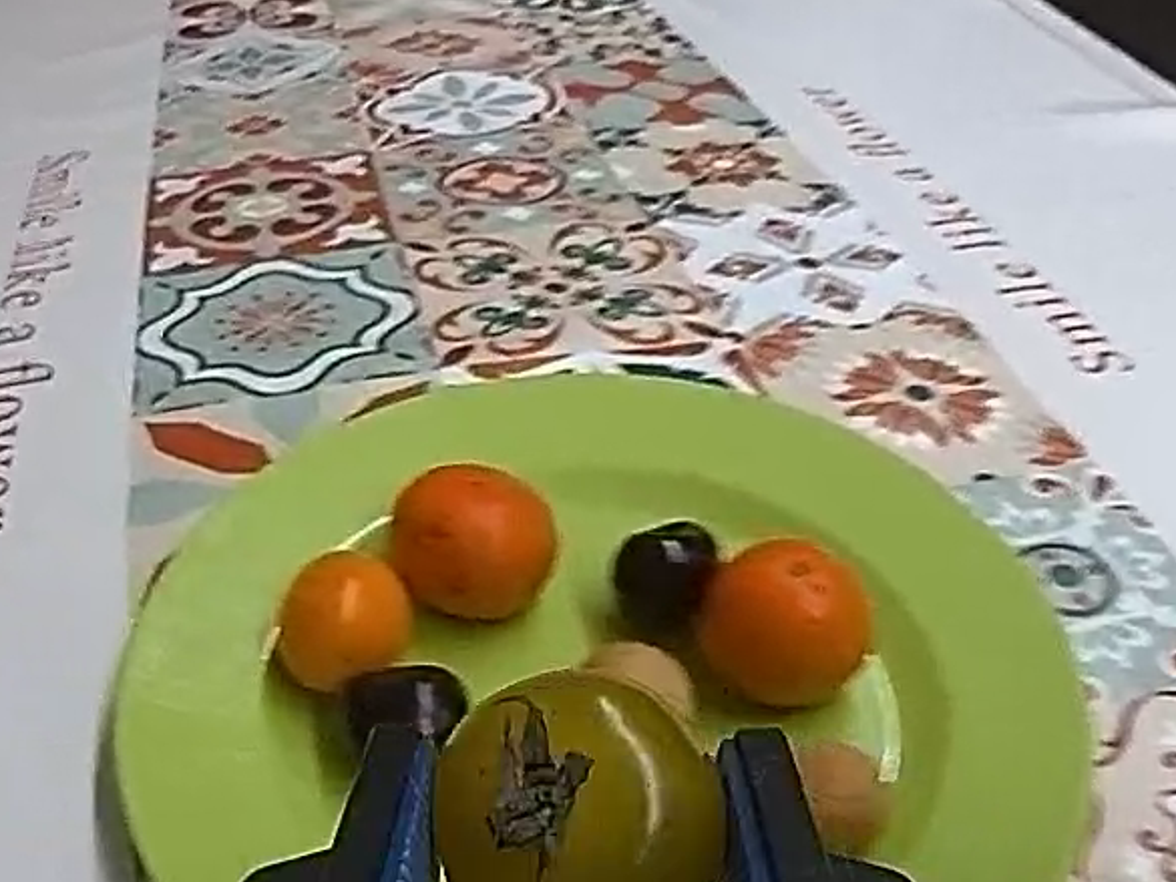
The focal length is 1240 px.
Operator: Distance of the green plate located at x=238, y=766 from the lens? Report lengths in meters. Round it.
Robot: I'd say 0.25 m.
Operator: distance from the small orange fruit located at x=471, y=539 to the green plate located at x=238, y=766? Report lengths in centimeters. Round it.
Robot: 7 cm or so.
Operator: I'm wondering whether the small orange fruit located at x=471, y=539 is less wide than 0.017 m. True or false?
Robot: False
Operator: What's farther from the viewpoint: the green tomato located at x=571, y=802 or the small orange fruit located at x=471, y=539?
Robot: That would be the small orange fruit.
